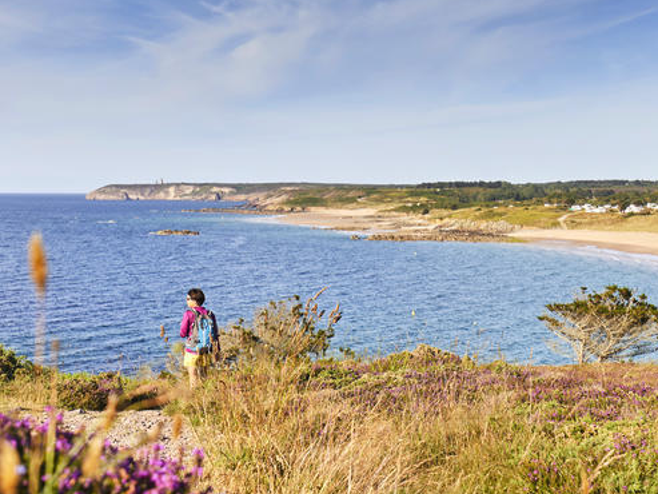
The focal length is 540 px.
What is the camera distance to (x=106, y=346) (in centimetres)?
2617

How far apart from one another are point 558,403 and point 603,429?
1.40m

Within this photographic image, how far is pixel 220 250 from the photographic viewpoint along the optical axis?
7246cm

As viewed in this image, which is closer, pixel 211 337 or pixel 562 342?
pixel 211 337

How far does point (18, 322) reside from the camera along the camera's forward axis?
31.3m

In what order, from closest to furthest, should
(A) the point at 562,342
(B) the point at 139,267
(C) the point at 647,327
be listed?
(C) the point at 647,327
(A) the point at 562,342
(B) the point at 139,267

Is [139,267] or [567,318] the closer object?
[567,318]

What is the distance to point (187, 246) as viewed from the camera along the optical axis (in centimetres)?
7702

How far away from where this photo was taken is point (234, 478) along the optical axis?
4.69 metres

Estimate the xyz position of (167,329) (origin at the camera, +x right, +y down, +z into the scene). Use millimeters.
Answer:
(-8858, 4478, 29494)

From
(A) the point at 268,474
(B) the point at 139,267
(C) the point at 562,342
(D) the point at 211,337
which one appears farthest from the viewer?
(B) the point at 139,267

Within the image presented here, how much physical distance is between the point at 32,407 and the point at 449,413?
5.75m

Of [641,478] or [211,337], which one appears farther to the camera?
[211,337]

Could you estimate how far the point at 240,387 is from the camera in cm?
631

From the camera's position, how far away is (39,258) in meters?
1.75

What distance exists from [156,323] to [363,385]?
81.1 ft

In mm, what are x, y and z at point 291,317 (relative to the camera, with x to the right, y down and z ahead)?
(-853, 1574, 12202)

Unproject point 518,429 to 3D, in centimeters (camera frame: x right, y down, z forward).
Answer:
(210, 202, 613)

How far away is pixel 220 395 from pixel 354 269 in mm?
49514

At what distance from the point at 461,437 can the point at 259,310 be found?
9.77 m

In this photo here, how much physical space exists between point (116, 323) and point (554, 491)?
29922mm

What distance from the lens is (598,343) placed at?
20.6m

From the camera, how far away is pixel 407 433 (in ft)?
20.0
